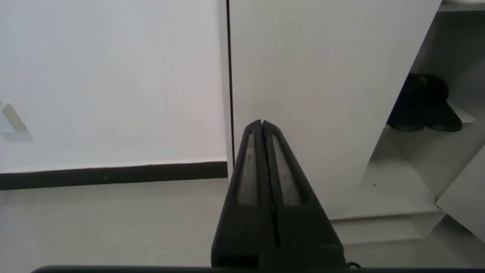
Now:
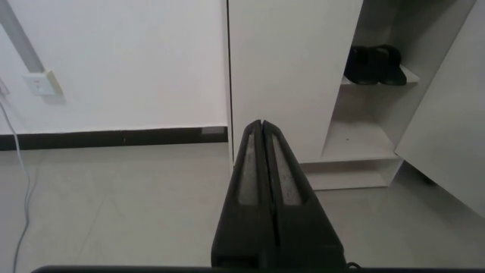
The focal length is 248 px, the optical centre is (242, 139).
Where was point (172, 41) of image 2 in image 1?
[158, 67]
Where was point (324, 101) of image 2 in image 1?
[358, 155]
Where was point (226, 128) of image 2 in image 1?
[225, 163]
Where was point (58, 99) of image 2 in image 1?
[20, 137]
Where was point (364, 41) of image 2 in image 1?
hidden
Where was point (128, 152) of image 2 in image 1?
[110, 193]
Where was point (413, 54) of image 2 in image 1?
[466, 85]
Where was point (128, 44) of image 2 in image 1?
[103, 71]
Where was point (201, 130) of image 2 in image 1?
[197, 165]
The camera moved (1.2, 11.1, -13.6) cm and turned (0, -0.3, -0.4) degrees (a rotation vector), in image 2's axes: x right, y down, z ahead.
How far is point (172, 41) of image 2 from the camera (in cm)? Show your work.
Match in image 1: (158, 67)
Lens distortion: small
With the camera's turn undone = (158, 67) rotated by (0, 0.3, 0.4) degrees = (160, 67)
Disparity in y = 67 - 41 = 26 px
Pixels from centre = 67 - 139 = -72 px
Depth = (focal length * move down - pixels from centre * move ahead) / disparity = (248 * 11.1 - (-72) * (-13.6)) / 26 = (2752.8 - 979.2) / 26 = 1773.6 / 26 = 68.2 cm
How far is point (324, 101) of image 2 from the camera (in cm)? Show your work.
Match in image 1: (358, 155)
Lens distortion: small
With the camera's turn undone = (358, 155) rotated by (0, 0.3, 0.4) degrees = (359, 156)
Disparity in y = 156 - 101 = 55 px
Pixels from centre = 156 - 139 = 17 px
Depth = (focal length * move down - pixels from centre * move ahead) / disparity = (248 * 11.1 - 17 * (-13.6)) / 55 = (2752.8 - (-231.2)) / 55 = 2984 / 55 = 54.3 cm
